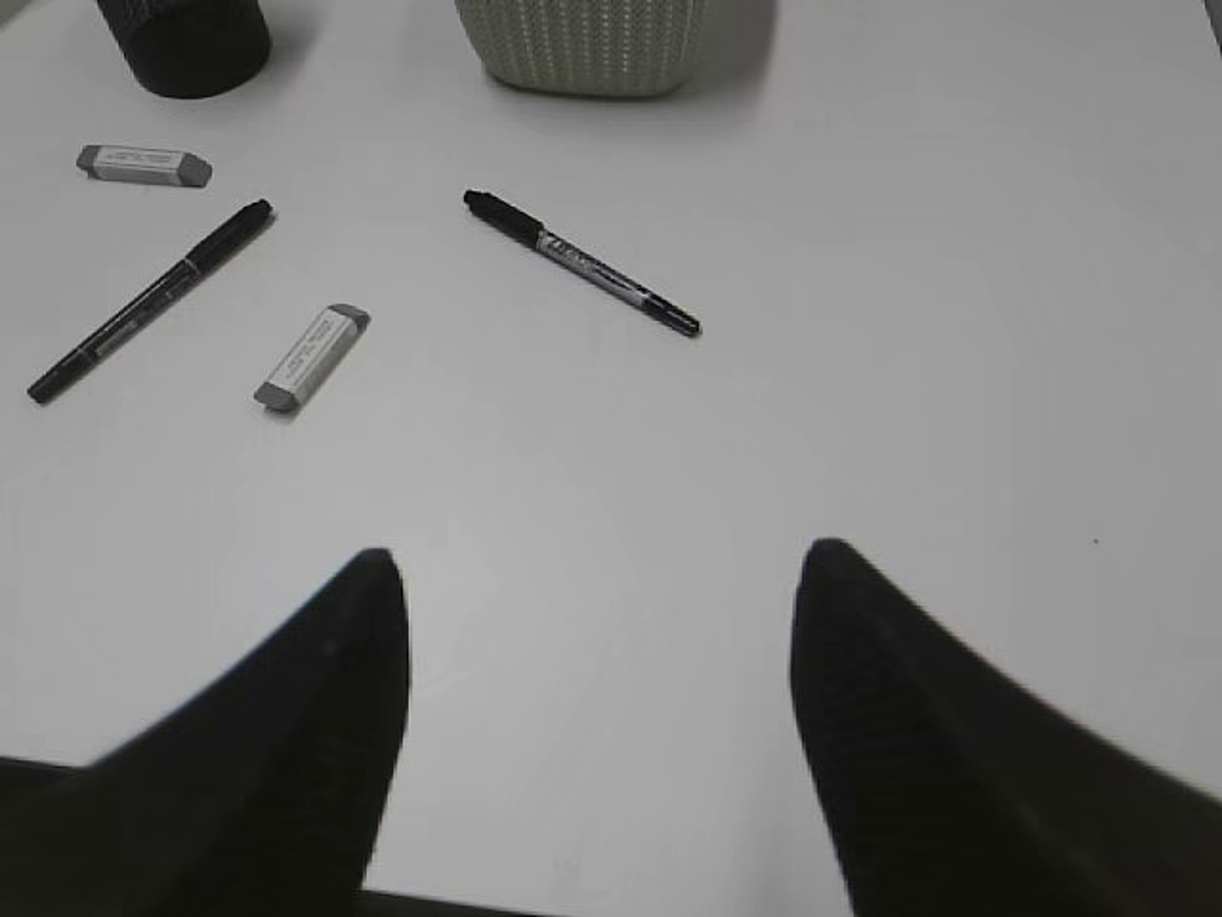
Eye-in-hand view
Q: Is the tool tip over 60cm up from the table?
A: no
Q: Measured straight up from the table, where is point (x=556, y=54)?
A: around 3.1cm
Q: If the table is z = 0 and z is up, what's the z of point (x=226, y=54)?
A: around 1.7cm
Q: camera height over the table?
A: around 34.2cm
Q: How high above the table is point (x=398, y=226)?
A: around 0.0cm
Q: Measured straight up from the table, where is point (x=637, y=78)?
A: around 1.8cm
